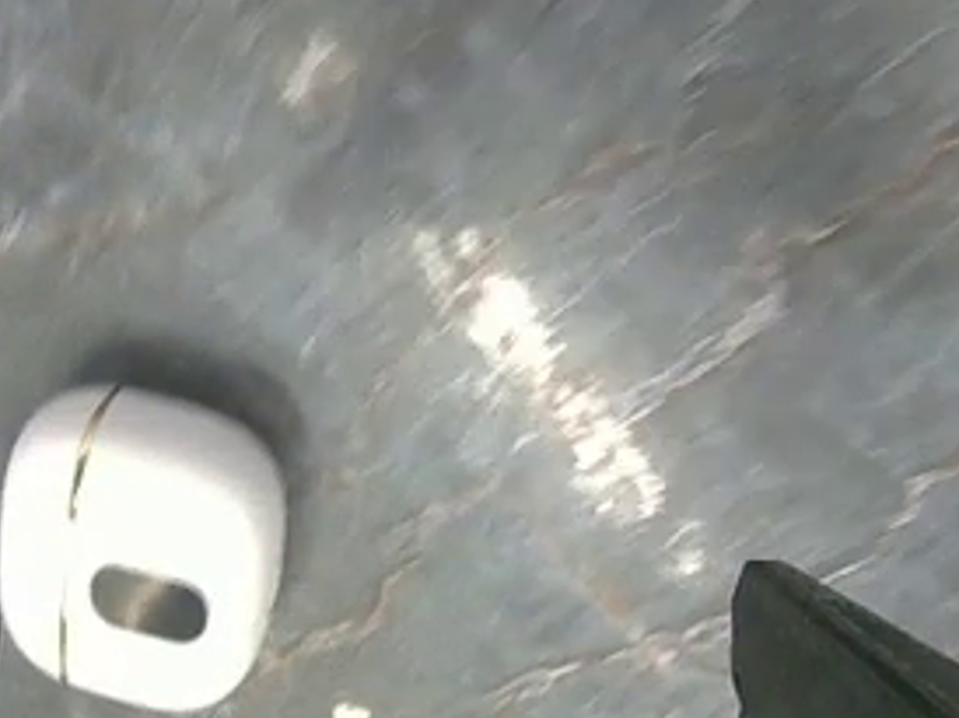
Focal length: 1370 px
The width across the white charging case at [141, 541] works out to 4.4 cm.
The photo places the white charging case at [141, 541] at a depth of 20.5 cm.
